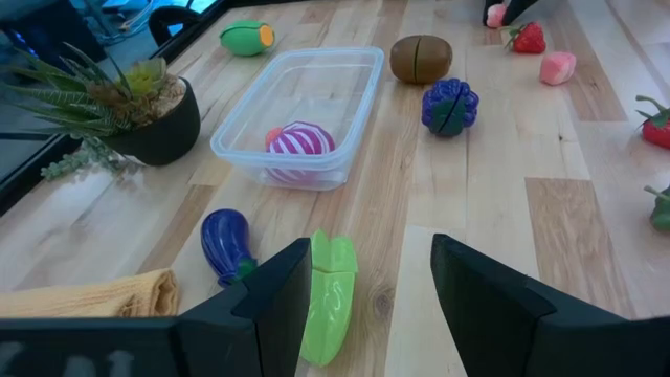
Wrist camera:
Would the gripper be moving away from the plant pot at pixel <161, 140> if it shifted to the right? yes
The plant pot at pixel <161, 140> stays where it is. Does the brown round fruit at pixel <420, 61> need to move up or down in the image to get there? down
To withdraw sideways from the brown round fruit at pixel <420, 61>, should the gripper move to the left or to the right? left
